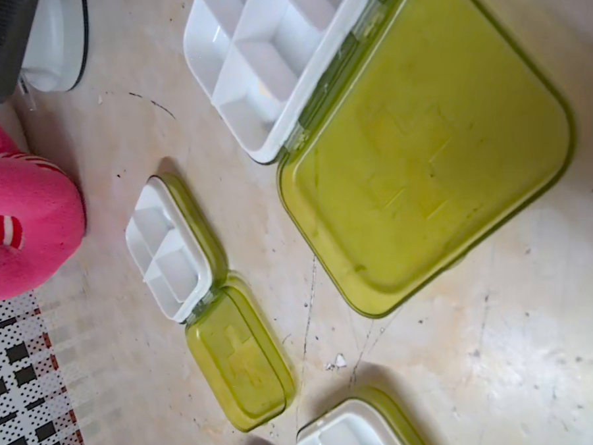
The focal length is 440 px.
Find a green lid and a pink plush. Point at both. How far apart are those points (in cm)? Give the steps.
Green lid: at (437, 141), depth ≈ 14.0 cm
Pink plush: at (20, 204), depth ≈ 30.9 cm
Gap across the image ≈ 24.5 cm
Depth gap = 30.9 - 14.0 = 16.9 cm
Total distance = √(gap across the image² + depth gap²) = √(24.5² + 16.9²) = 29.8 cm
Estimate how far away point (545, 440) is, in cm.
14.6
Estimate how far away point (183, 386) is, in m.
0.33
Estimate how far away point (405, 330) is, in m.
0.17
